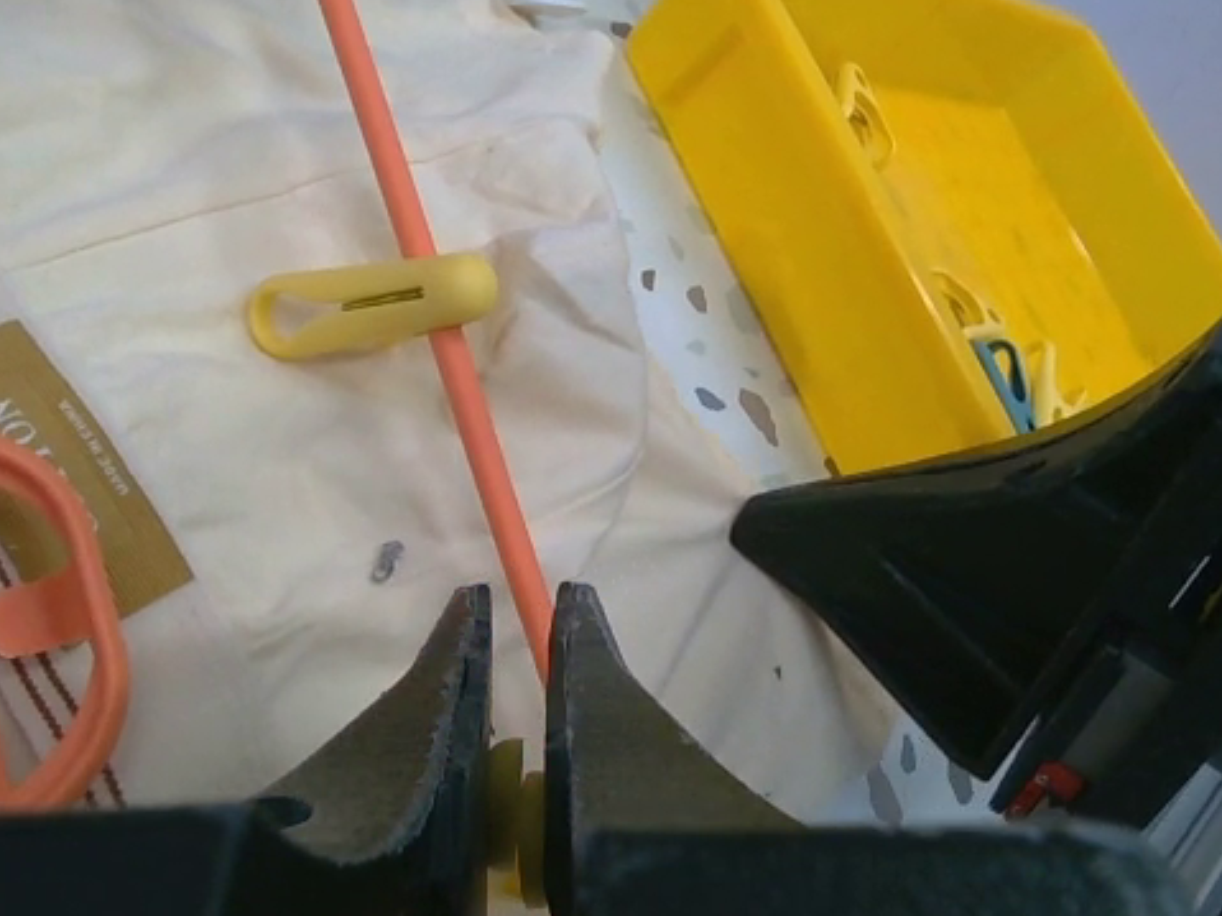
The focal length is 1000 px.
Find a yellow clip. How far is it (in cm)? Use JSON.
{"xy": [399, 299], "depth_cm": 19.2}
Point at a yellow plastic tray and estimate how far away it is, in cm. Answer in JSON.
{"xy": [1026, 192], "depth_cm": 55.1}
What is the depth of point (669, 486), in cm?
25.2
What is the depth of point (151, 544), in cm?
16.9
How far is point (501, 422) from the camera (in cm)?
22.3
